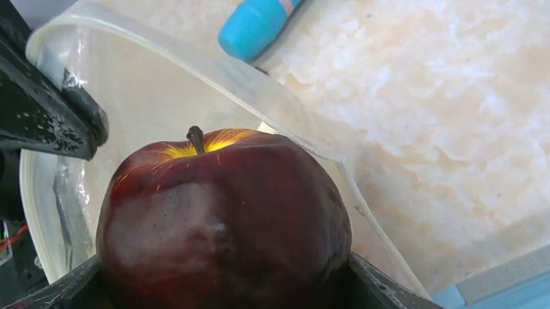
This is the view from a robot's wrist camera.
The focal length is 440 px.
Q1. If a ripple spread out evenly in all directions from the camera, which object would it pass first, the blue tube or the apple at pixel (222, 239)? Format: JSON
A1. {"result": "the apple"}

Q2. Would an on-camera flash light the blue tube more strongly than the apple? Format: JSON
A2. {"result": "no"}

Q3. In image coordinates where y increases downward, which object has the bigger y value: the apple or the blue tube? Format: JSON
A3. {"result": "the apple"}

